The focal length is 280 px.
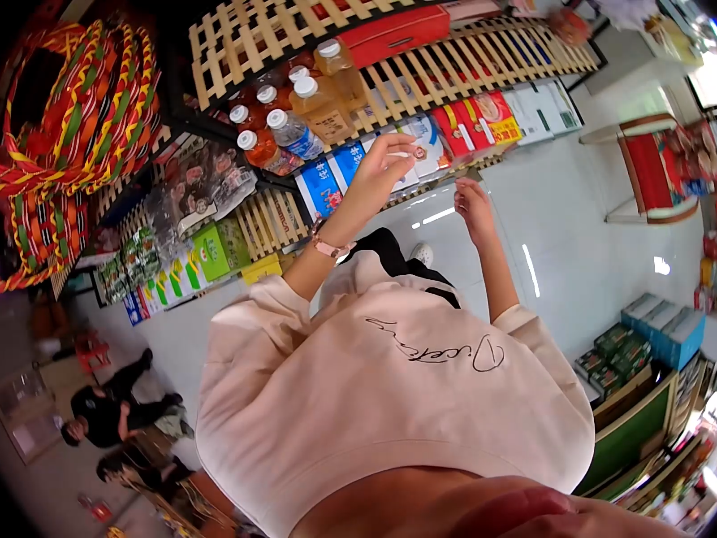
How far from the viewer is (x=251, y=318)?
13.12 inches

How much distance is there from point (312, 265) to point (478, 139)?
2.000 ft

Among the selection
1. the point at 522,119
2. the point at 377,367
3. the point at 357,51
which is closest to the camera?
the point at 377,367

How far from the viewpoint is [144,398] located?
1.79 m

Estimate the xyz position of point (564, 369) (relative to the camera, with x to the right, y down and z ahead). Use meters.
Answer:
(0.269, 0.134, 0.268)

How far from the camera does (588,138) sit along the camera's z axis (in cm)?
111.3

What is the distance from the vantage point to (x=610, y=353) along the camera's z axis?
1181mm

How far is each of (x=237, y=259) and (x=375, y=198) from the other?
87.5cm

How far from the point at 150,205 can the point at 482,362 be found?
1130 mm

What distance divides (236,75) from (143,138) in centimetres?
21.9

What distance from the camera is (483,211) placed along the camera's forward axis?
0.45m

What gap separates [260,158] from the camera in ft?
1.82

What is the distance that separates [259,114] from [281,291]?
1.394ft

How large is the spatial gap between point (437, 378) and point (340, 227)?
19.9 centimetres

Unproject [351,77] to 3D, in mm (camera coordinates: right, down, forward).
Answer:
(-20, -412, 488)

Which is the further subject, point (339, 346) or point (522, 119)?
point (522, 119)

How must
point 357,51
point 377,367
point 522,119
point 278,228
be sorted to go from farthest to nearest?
point 278,228, point 522,119, point 357,51, point 377,367

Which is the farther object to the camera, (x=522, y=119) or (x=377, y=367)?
(x=522, y=119)

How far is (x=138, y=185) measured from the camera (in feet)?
2.34

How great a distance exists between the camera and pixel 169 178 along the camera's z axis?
750 mm

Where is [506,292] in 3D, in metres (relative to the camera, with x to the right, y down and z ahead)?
(0.262, 0.041, 0.436)

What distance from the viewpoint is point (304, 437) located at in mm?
170
